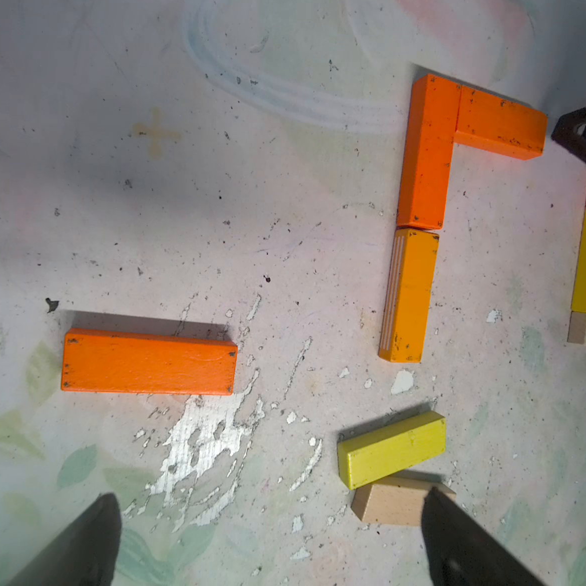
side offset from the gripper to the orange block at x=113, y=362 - 8.2 centimeters to the left
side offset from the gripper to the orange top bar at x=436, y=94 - 10.8 centimeters to the right
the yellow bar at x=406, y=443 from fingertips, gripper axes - 10.1 centimeters to the right / 11.0 centimeters down / 11.9 centimeters forward
